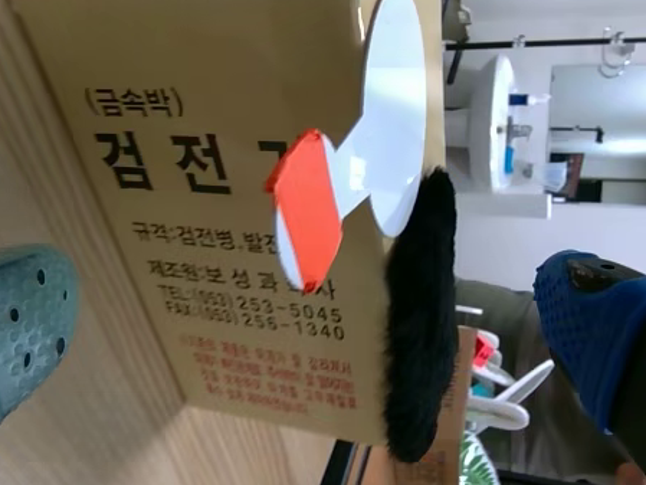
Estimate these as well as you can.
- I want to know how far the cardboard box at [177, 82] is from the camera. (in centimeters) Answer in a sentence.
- The distance between the lens and the cardboard box at [177, 82] is 15.3 cm.
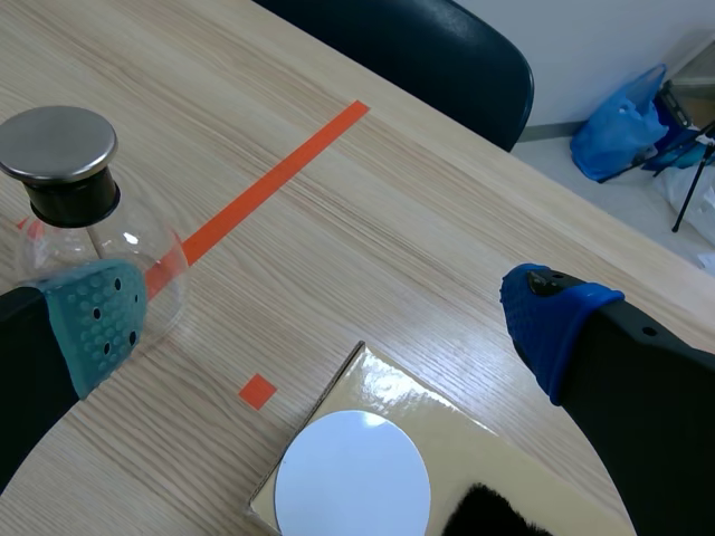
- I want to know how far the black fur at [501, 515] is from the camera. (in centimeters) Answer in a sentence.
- The distance between the lens and the black fur at [501, 515] is 19.8 cm.
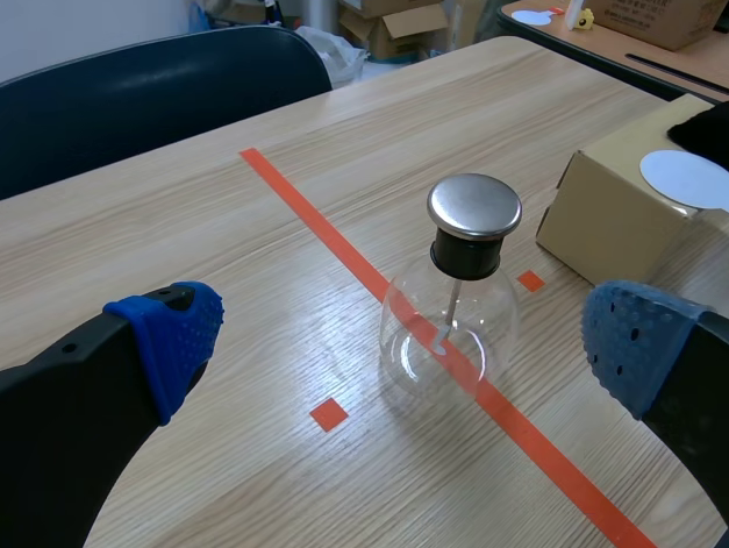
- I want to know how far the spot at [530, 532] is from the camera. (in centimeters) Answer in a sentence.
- The distance between the lens and the spot at [530, 532] is 27.4 cm.
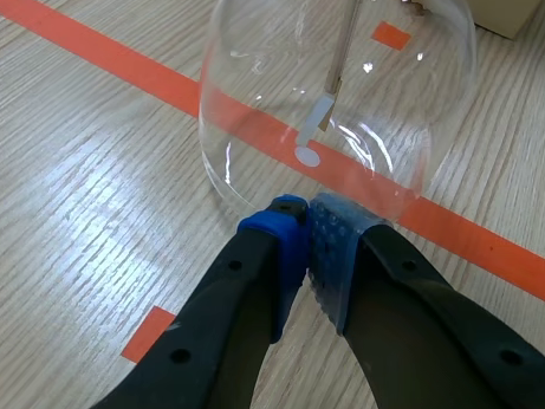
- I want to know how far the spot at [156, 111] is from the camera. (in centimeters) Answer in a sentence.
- The distance between the lens and the spot at [156, 111] is 21.5 cm.
